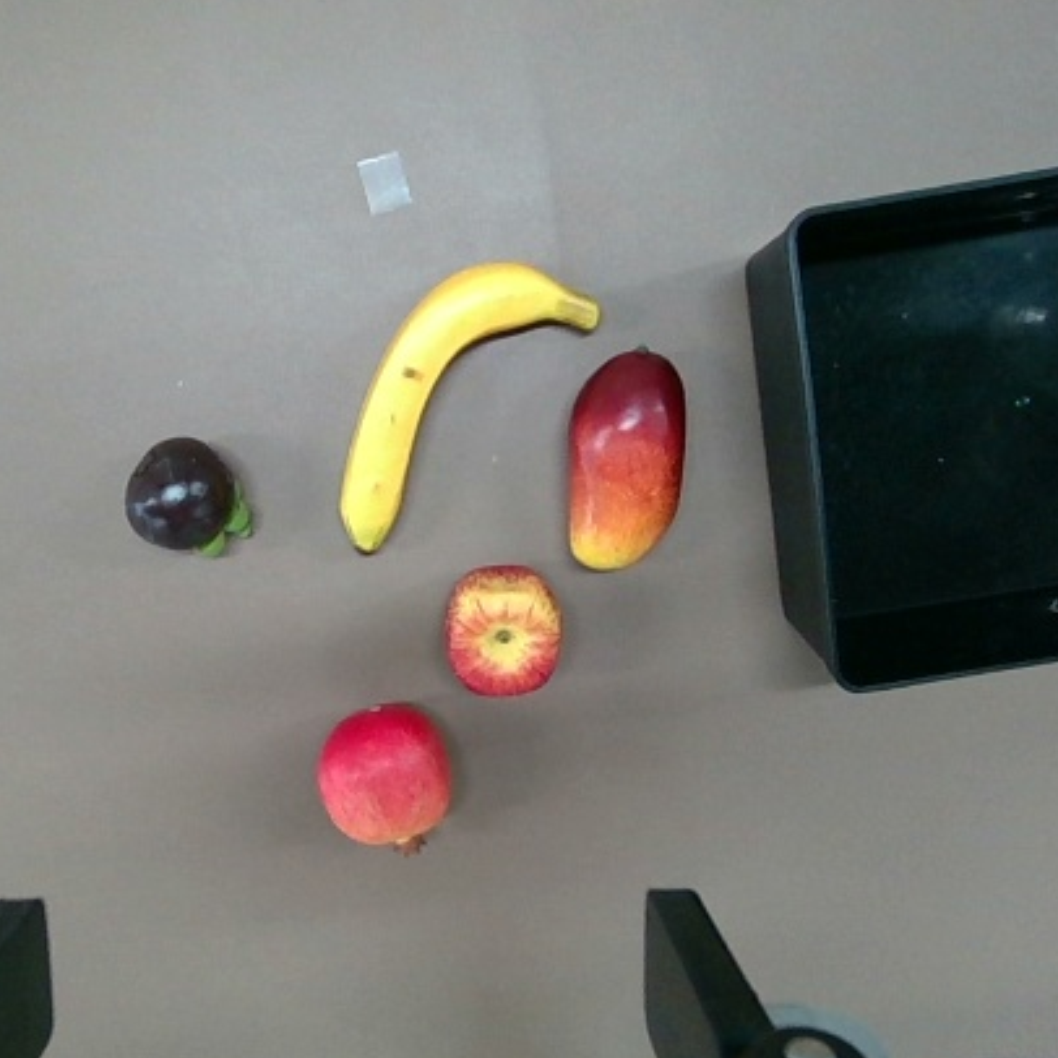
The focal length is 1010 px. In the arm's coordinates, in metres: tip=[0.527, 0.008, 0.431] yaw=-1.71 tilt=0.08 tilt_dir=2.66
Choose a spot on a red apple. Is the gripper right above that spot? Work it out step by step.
Red apple: at (504, 608)
Spot straight below the gripper: (419, 521)
Error right in the picture: about 0.046 m
Error up in the picture: about -0.040 m
Picture right, in the arm's axes = (cos(yaw), sin(yaw)) = (cos(-1.71), sin(-1.71)) = (-0.139, -0.990)
Picture up, in the arm's axes = (-sin(yaw), cos(yaw)) = (0.990, -0.139)
Move = error right * picture right + error up * picture up = 0.046 * (-0.139, -0.990) + (-0.040) * (0.990, -0.139) = (-0.046, -0.040) m
Target = tip + move = (0.527, 0.008) + (-0.046, -0.040) = (0.481, -0.032) m
Length of the move = sqrt((-0.046)^2 + (-0.040)^2) = 0.061 m
Lined up (within 0.02 m)? 0.061 >= 0.02, so no
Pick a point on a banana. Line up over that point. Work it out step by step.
Banana: at (488, 300)
Spot straight below the gripper: (419, 521)
Error right in the picture: about 0.040 m
Error up in the picture: about 0.125 m
Picture right, in the arm's axes = (cos(yaw), sin(yaw)) = (cos(-1.71), sin(-1.71)) = (-0.139, -0.990)
Picture up, in the arm's axes = (-sin(yaw), cos(yaw)) = (0.990, -0.139)
Move = error right * picture right + error up * picture up = 0.040 * (-0.139, -0.990) + 0.125 * (0.990, -0.139) = (0.118, -0.057) m
Target = tip + move = (0.527, 0.008) + (0.118, -0.057) = (0.645, -0.049) m
Length of the move = sqrt(0.118^2 + (-0.057)^2) = 0.131 m
Already lined up (within 0.02 m)? 0.131 >= 0.02, so no
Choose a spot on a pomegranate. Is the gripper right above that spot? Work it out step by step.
Pomegranate: at (384, 770)
Spot straight below the gripper: (419, 521)
Error right in the picture: about -0.020 m
Error up in the picture: about -0.127 m
Picture right, in the arm's axes = (cos(yaw), sin(yaw)) = (cos(-1.71), sin(-1.71)) = (-0.139, -0.990)
Picture up, in the arm's axes = (-sin(yaw), cos(yaw)) = (0.990, -0.139)
Move = error right * picture right + error up * picture up = -0.020 * (-0.139, -0.990) + (-0.127) * (0.990, -0.139) = (-0.123, 0.037) m
Target = tip + move = (0.527, 0.008) + (-0.123, 0.037) = (0.404, 0.045) m
Length of the move = sqrt((-0.123)^2 + 0.037^2) = 0.128 m
Lined up (within 0.02 m)? 0.128 >= 0.02, so no
